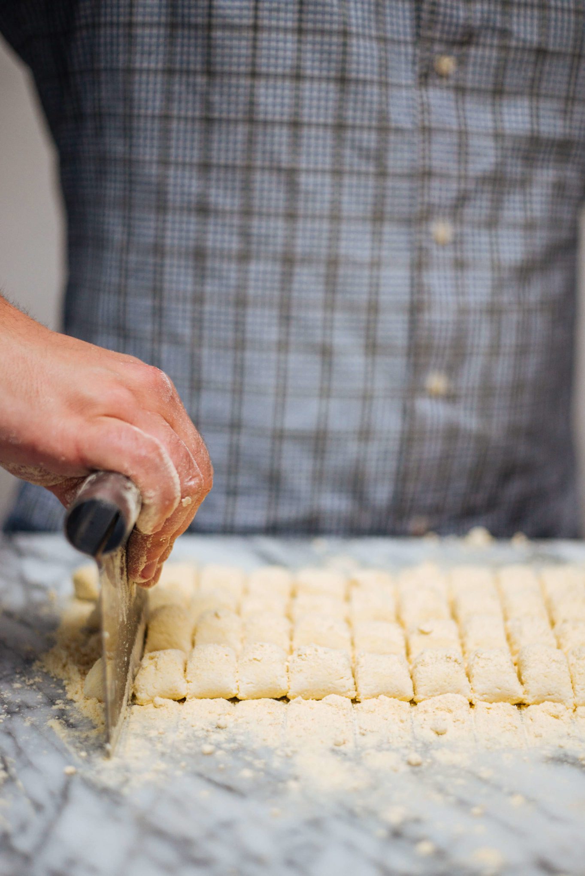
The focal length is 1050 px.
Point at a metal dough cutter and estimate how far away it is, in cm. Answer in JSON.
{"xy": [117, 595], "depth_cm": 43.4}
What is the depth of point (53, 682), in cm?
47.6
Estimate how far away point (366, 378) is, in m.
0.61
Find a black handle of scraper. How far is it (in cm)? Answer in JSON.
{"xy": [102, 513], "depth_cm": 38.9}
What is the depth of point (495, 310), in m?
0.62
